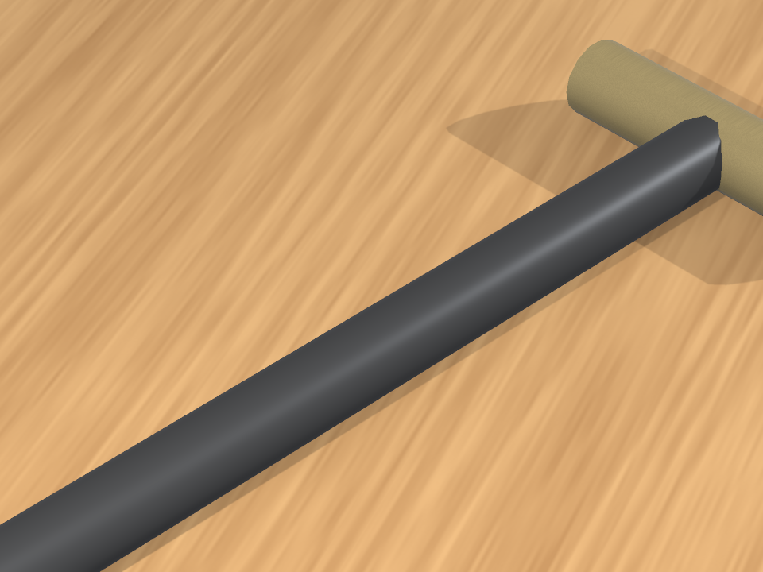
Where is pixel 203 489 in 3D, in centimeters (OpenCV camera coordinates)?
(-4.9, 5.6, 72.9)

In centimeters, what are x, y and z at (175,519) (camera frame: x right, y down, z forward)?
(-5.6, 6.4, 72.6)

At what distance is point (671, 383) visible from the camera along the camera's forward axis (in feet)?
2.579

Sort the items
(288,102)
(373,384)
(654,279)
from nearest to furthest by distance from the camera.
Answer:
(373,384)
(654,279)
(288,102)

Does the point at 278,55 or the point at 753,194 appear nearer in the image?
the point at 753,194

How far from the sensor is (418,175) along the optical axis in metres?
0.870

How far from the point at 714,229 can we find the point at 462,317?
108mm

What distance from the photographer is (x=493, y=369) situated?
0.792m

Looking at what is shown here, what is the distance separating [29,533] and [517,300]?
0.174 meters

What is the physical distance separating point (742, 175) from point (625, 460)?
12.4cm

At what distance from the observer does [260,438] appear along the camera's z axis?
29.08 inches

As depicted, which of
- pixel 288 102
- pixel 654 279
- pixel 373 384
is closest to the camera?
pixel 373 384

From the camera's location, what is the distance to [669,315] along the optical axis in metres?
0.811

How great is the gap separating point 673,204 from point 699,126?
0.030 meters

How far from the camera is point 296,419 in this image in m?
0.746

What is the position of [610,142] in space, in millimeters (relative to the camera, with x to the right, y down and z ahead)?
(76, -48, 884)

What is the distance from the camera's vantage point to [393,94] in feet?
2.976

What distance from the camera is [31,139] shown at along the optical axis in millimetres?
888

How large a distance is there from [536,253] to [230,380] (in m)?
0.099

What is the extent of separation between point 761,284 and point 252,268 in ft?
0.518

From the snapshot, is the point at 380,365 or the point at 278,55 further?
the point at 278,55

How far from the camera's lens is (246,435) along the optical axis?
2.416 feet

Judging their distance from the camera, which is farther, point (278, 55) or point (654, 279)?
point (278, 55)
